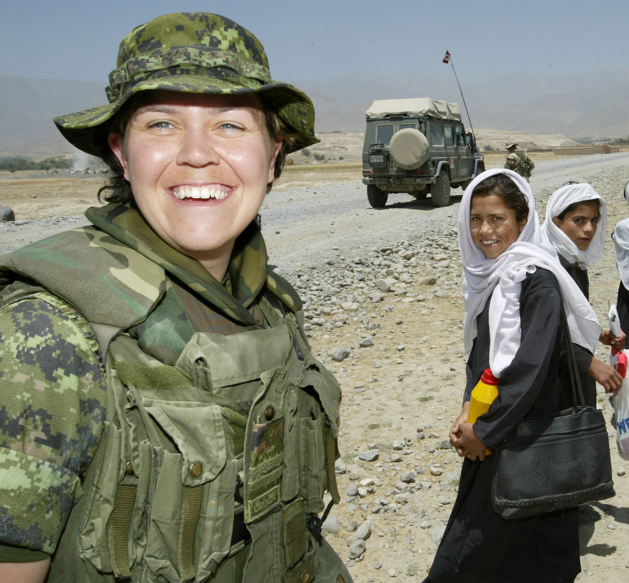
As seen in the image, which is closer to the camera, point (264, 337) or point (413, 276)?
point (264, 337)

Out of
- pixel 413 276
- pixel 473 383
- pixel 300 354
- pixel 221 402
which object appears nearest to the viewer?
pixel 221 402

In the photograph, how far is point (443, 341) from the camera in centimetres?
527

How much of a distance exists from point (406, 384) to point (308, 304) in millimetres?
1896

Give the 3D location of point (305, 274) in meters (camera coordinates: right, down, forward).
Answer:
(-0.11, -0.21, 6.98)

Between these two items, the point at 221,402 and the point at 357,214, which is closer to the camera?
the point at 221,402

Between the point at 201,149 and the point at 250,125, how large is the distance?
17 centimetres

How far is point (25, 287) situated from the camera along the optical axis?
3.43 ft

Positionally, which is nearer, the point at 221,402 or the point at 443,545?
the point at 221,402

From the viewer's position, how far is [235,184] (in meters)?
1.31

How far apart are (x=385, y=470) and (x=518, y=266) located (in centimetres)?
182

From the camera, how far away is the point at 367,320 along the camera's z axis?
229 inches

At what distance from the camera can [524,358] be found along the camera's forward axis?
6.40ft

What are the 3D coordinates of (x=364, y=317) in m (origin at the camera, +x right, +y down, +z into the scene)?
(0.52, 0.27, 5.87)

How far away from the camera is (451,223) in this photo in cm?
978

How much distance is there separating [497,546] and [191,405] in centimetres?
155

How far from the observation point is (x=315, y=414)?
1444mm

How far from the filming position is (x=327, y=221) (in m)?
11.2

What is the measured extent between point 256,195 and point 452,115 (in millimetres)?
13632

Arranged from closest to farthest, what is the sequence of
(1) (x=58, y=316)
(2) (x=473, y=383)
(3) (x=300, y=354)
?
(1) (x=58, y=316) < (3) (x=300, y=354) < (2) (x=473, y=383)

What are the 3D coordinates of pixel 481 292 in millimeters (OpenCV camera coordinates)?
(710, 4, 2391)

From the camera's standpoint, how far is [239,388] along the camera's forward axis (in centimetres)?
122

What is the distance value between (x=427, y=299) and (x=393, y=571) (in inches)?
158
